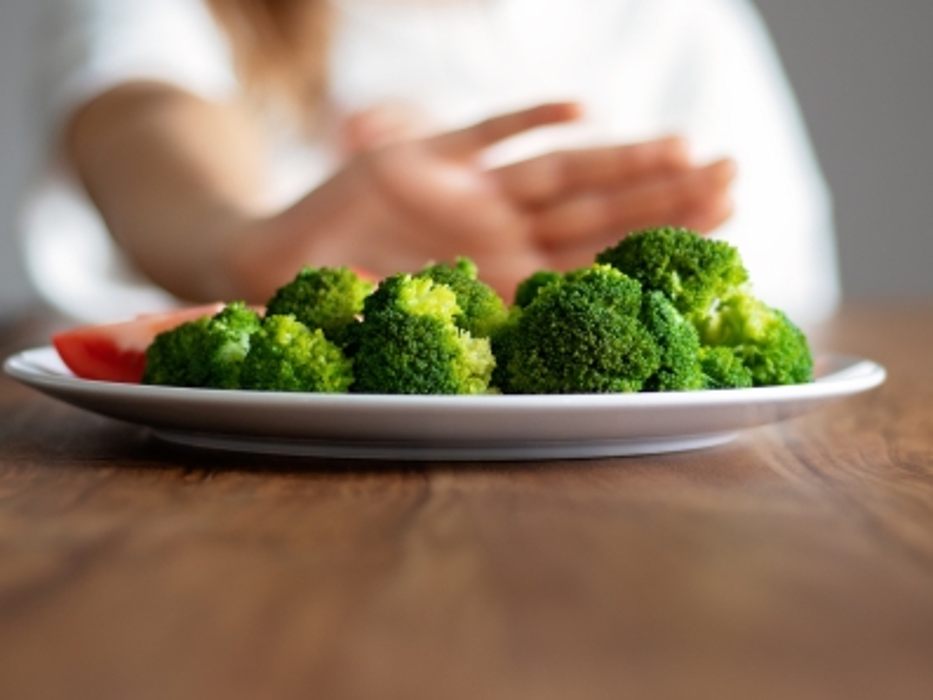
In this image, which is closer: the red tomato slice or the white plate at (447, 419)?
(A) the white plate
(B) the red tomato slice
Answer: (A) the white plate
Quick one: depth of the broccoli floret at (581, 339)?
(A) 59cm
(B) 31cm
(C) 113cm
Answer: (A) 59cm
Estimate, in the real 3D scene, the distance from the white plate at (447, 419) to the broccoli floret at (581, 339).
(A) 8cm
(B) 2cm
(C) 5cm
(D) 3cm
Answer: (C) 5cm
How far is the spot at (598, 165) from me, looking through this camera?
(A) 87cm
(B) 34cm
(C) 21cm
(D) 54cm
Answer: (A) 87cm
